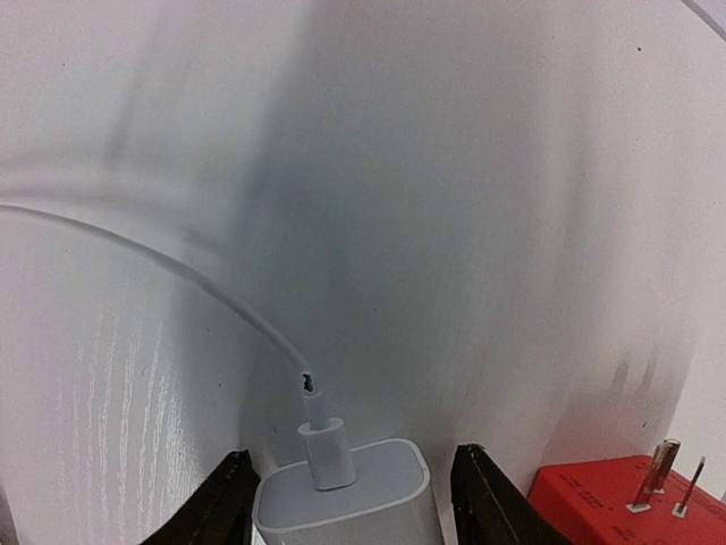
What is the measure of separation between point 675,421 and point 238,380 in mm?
163

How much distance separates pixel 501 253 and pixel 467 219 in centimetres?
1.3

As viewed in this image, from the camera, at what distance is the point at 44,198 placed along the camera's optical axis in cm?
8.3

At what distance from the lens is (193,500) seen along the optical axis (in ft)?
0.219

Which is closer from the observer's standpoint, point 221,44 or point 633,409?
point 221,44

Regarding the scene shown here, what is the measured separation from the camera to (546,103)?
0.095 meters

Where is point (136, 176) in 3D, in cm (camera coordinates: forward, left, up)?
(8.5, 5.5, 2.4)

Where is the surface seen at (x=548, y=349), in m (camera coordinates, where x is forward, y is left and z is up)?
(0.101, -0.055, -0.022)

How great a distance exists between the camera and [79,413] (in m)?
0.089

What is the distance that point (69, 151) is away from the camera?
0.082 meters

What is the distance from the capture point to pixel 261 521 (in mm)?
73

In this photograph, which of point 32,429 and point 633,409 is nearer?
point 32,429

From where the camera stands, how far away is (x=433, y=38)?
9.0cm

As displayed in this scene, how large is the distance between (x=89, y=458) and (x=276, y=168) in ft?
0.333

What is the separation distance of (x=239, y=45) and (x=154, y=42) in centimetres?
2.5

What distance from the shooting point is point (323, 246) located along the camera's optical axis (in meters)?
0.092
